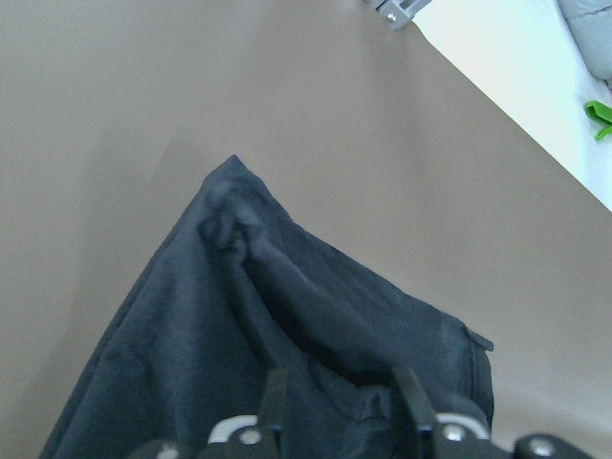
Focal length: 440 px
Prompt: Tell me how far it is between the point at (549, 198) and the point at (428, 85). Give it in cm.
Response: around 25.4 cm

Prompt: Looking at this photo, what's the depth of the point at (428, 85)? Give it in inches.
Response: around 19.7 in

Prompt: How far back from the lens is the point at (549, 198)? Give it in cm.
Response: around 61.1 cm

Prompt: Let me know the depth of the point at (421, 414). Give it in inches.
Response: around 4.8 in

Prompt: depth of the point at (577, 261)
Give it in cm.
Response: around 61.5 cm

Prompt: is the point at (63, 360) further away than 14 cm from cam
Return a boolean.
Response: true

